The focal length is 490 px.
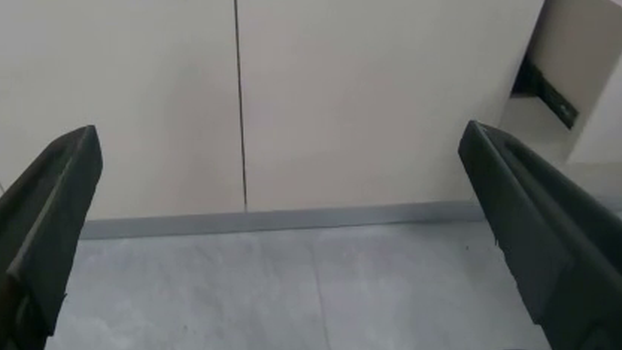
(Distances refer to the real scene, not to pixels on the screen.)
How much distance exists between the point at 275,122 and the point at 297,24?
0.544 feet

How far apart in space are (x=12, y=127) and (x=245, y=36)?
376 millimetres

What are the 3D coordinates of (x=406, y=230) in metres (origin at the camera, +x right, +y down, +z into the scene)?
(0.190, 0.113, 1.031)

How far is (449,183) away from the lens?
908mm

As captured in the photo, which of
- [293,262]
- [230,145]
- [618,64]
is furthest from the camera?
[293,262]

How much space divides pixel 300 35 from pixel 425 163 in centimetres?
34.0

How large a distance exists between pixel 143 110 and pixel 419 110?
0.424 meters

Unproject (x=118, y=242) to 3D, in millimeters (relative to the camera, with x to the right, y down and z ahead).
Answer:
(-391, 137, 943)

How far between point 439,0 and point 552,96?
8.38 inches

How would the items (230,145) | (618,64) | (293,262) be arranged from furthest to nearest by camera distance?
1. (293,262)
2. (230,145)
3. (618,64)

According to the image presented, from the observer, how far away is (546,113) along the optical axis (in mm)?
812

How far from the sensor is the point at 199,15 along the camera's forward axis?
0.611 meters

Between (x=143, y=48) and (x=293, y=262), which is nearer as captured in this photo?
(x=143, y=48)

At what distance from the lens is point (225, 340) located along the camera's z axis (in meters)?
0.822

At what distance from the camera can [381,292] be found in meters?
0.920

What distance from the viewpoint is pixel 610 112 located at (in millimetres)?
650

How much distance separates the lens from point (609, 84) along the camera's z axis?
0.611 metres

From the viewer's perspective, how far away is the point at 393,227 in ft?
3.394

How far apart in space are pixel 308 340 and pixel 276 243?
211 millimetres

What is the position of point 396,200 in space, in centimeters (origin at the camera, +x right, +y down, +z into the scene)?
(15.2, 4.6, 92.2)

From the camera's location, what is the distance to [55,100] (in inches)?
25.76

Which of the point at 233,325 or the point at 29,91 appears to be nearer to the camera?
the point at 29,91

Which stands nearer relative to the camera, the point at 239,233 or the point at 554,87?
the point at 554,87
